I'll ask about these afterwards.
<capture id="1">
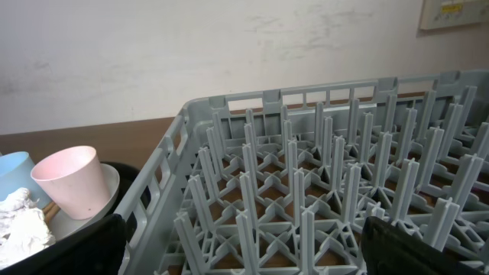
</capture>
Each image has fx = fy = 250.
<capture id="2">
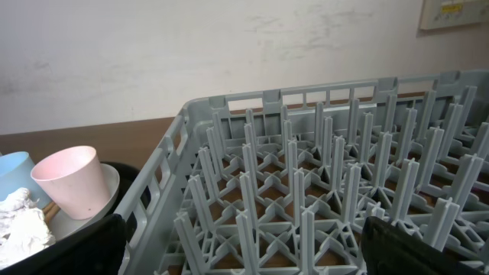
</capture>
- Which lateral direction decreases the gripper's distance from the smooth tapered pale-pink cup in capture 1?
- left
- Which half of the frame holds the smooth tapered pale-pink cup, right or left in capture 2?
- left
